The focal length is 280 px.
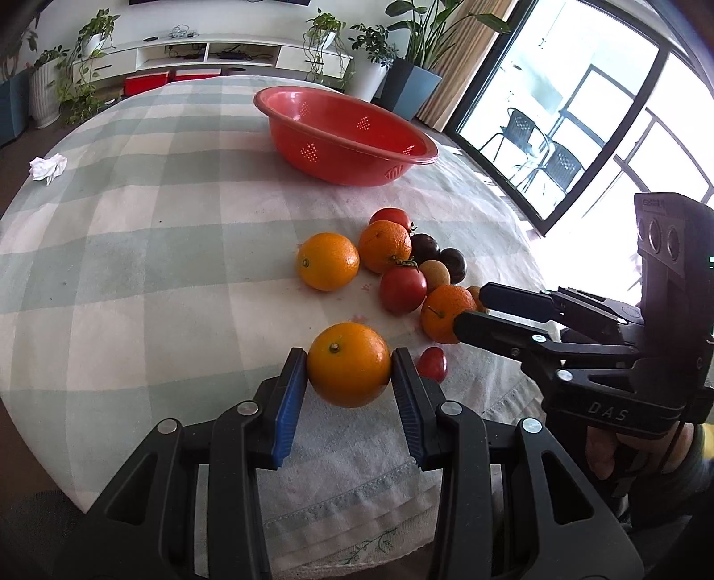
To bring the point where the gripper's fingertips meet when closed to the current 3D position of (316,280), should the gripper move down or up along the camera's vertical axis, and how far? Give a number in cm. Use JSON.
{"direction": "up", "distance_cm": 3.8}

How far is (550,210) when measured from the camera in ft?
6.588

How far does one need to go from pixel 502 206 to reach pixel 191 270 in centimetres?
48.2

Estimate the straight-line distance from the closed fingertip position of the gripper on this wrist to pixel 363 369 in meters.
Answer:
0.027

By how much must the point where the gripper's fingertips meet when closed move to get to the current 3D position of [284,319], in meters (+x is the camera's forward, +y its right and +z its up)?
(0.030, -0.038, 0.015)

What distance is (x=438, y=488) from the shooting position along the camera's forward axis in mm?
124

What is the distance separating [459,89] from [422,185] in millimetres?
2695

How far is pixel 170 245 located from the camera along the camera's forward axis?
0.158m

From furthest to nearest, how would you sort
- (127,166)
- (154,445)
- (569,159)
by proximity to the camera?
(569,159) > (127,166) > (154,445)

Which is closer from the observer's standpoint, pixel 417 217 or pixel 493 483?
pixel 493 483

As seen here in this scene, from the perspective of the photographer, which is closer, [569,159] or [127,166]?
[127,166]

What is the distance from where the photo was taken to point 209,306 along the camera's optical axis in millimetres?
147

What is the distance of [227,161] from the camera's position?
0.229m

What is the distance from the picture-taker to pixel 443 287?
190 millimetres

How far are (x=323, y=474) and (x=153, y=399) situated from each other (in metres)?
0.094

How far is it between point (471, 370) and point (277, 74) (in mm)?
2391

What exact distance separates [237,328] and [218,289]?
0.029m

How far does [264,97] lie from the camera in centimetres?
23.1

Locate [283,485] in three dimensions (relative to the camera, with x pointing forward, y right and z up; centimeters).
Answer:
(10.5, -3.1, -9.7)

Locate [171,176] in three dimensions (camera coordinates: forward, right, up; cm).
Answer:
(19.3, -15.7, 9.6)

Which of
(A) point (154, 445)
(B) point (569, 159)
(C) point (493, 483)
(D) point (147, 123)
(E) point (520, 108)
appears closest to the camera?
(A) point (154, 445)

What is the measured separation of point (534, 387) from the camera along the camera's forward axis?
198 mm

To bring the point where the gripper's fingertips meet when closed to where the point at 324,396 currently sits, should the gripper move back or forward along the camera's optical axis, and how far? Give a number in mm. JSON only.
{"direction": "back", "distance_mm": 20}

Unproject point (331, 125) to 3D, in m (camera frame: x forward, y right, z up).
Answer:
(0.310, -0.021, 0.205)

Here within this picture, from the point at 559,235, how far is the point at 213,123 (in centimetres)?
287.1

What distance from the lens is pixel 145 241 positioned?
0.152 meters

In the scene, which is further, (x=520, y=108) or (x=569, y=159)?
(x=520, y=108)
